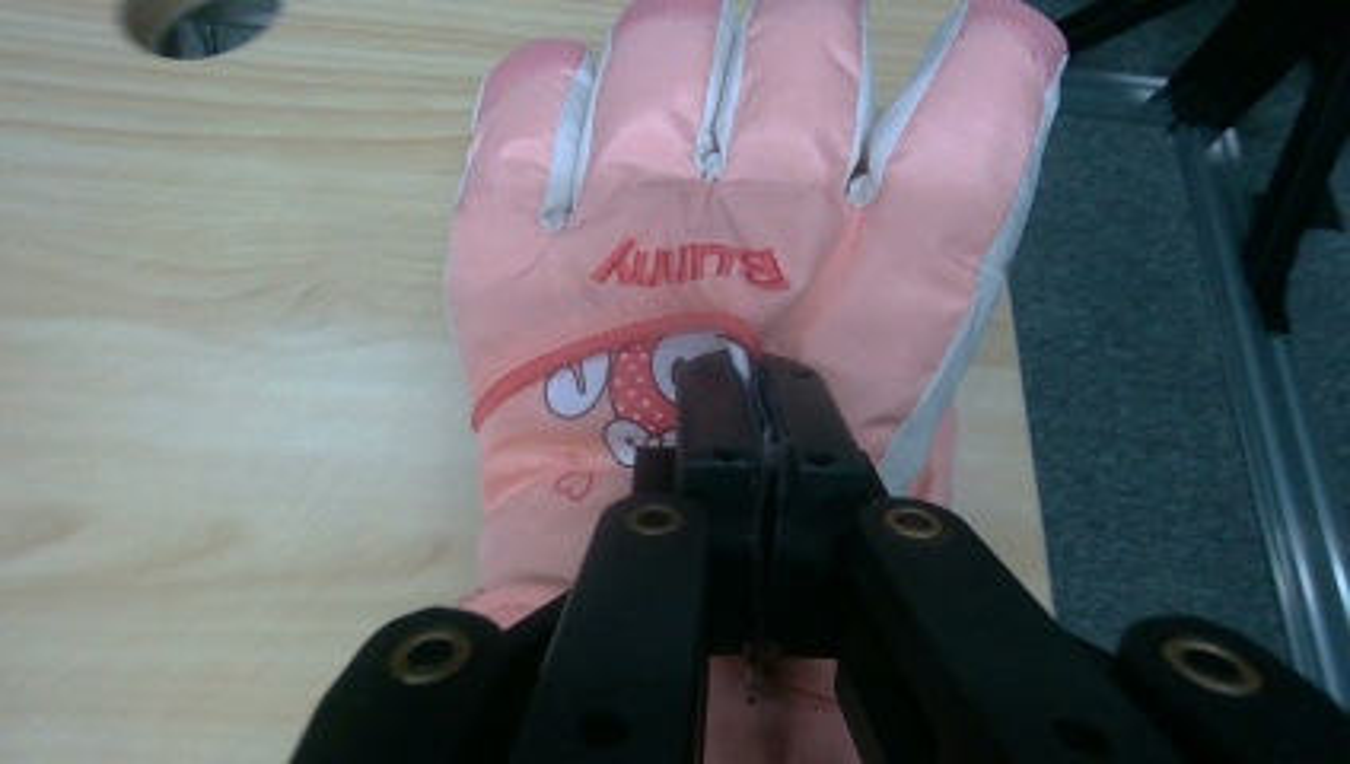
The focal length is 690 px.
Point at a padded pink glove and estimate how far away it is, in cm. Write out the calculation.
Position in the image: (702, 214)
Endpoints: (453, 311), (988, 311)
Apparent size = 988 - 453 = 535 px
Real size: about 10.3 cm
Distance = focal length * real size / apparent size = 690 * 10.3 / 535 = 13.3 cm
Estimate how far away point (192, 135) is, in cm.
20.0
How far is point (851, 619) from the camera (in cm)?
7.7
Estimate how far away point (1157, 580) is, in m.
0.767
